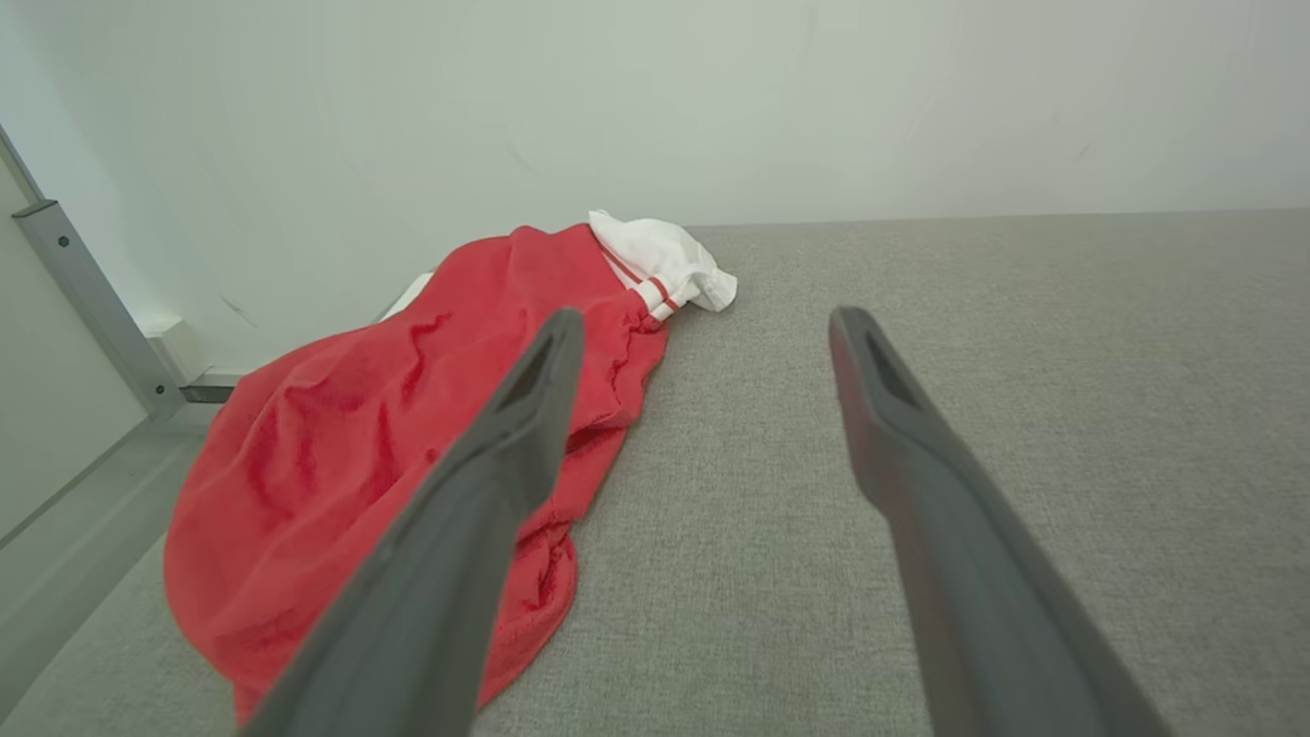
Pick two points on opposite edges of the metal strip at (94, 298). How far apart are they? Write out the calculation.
Actual span: about 29.1 cm
Opposite edges: (33, 206), (171, 412)
Span in the image = sqrt((171 - 33)^2 + (412 - 206)^2) = 248 px
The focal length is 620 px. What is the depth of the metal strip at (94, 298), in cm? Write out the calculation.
Distance = focal length * actual span / span in the image = 620 * 29.1 / 248 = 72.8 cm
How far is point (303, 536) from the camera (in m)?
0.23
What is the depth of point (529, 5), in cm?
58.9
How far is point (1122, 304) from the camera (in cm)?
33.9
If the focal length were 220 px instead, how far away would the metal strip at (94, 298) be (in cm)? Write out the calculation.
Distance = focal length * actual span / span in the image = 220 * 29.1 / 248 = 25.8 cm
